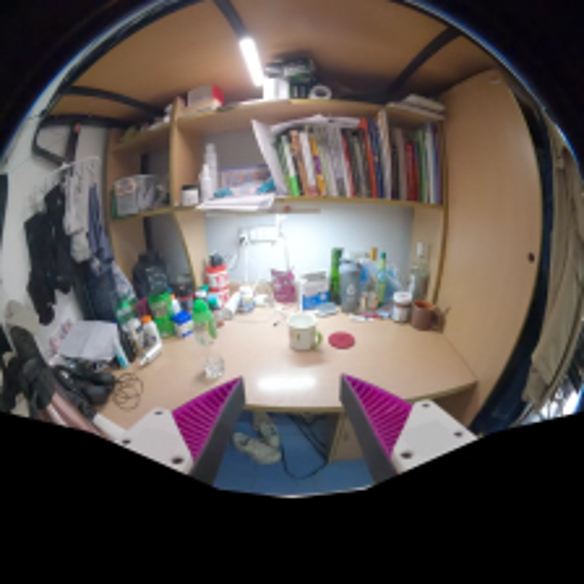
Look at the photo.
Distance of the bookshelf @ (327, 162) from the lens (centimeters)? About 66.8 cm
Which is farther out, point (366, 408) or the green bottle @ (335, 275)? The green bottle @ (335, 275)
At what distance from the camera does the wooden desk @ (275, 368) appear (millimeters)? About 638 mm
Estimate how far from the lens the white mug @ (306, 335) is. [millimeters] About 683 mm
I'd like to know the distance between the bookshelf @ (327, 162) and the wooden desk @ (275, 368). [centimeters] About 67.4 cm
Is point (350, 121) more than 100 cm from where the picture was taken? No
